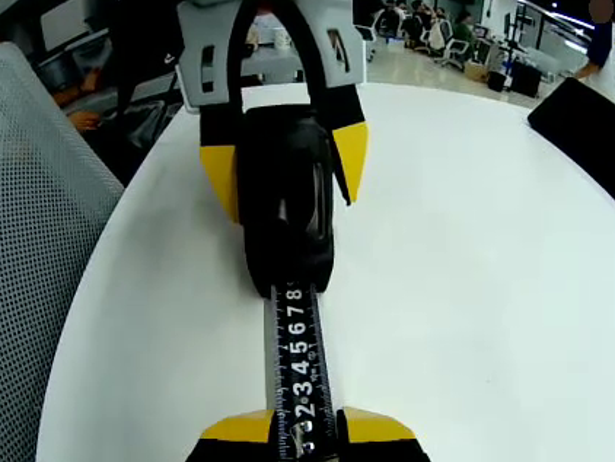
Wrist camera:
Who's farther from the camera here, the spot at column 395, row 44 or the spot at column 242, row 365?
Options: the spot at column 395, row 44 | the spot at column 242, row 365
the spot at column 395, row 44
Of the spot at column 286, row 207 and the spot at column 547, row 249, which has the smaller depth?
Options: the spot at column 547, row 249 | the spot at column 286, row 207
the spot at column 286, row 207
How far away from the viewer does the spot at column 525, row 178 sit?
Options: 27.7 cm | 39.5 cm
27.7 cm
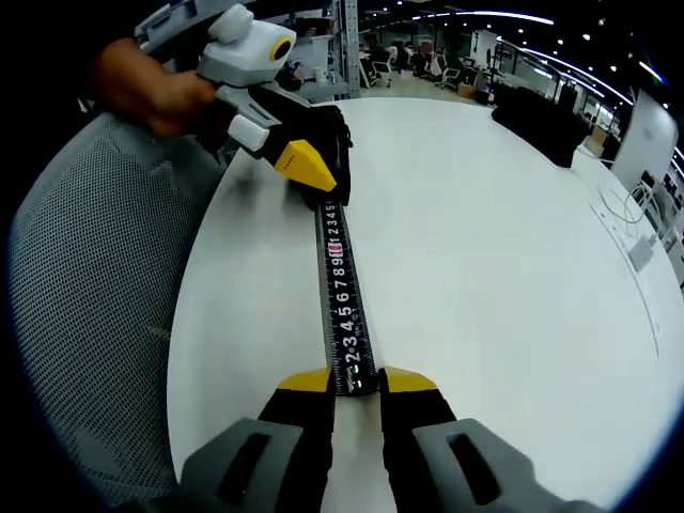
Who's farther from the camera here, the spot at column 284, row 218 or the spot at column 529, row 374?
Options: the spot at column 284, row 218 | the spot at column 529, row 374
the spot at column 284, row 218
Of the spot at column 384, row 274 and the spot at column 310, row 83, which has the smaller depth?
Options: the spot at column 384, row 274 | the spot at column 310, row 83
the spot at column 384, row 274
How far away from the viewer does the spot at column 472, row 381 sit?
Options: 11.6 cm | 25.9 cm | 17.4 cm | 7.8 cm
11.6 cm
